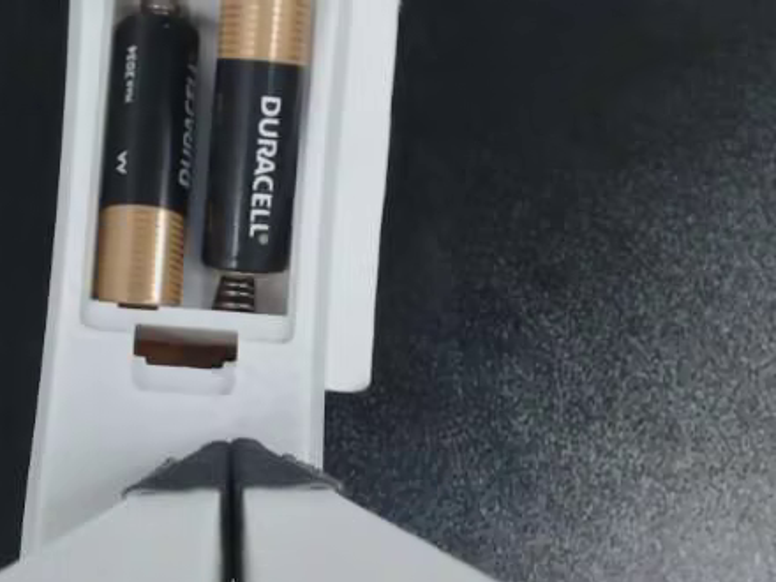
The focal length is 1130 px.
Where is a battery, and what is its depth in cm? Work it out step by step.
Location: (150, 97)
Opposite edges: (105, 150), (195, 157)
Apparent size = sqrt((195 - 105)^2 + (157 - 150)^2) = 90 px
Physical size ≈ 1.4 cm
Depth = focal length * physical size / apparent size = 1130 * 1.4 / 90 = 17.6 cm
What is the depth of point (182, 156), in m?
0.18
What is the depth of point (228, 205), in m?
0.17
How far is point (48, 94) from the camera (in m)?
0.20
